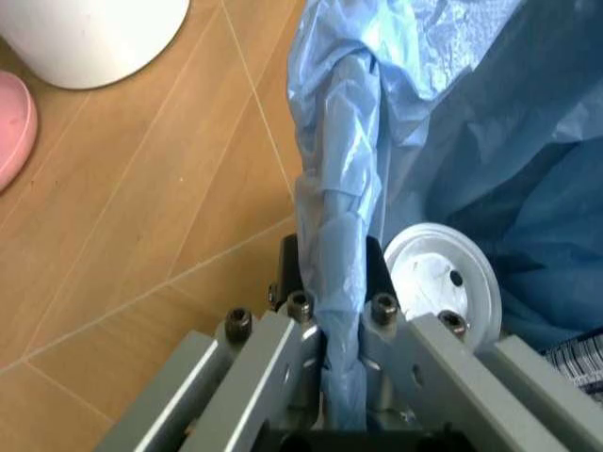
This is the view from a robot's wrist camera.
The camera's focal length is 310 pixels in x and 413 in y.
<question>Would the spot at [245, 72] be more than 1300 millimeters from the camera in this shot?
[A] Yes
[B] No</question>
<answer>[B]</answer>
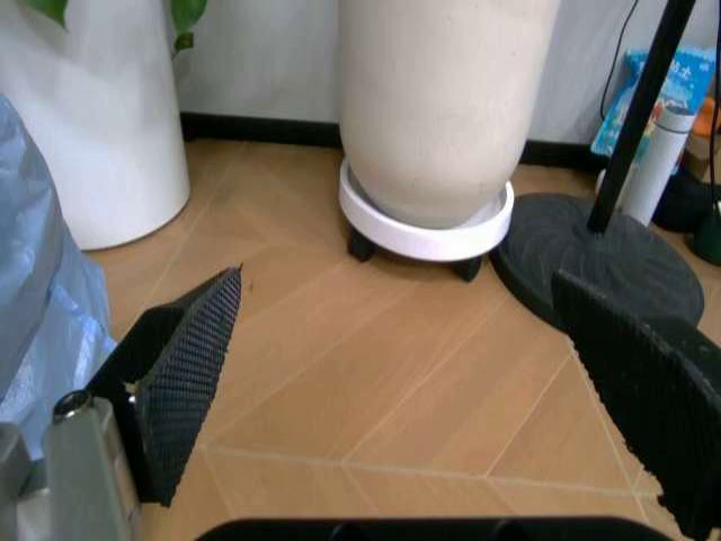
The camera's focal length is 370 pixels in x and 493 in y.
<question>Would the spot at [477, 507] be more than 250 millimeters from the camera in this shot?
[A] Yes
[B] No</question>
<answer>[A]</answer>
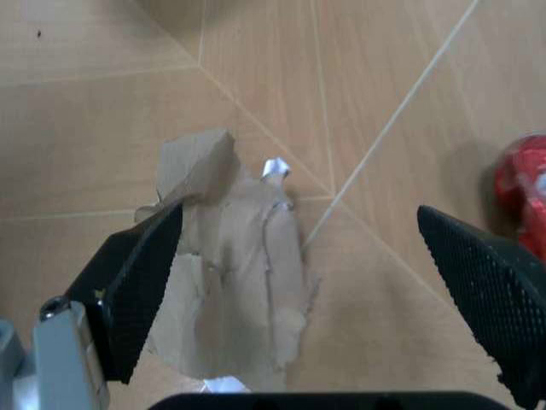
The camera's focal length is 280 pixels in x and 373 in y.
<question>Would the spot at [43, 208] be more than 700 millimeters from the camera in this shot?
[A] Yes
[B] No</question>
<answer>[B]</answer>
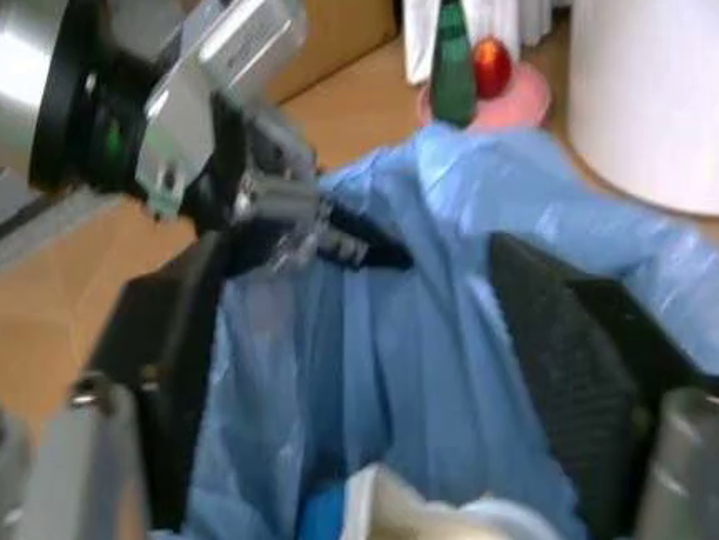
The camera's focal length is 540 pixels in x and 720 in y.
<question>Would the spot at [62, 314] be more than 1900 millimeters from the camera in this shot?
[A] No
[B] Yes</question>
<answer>[A]</answer>
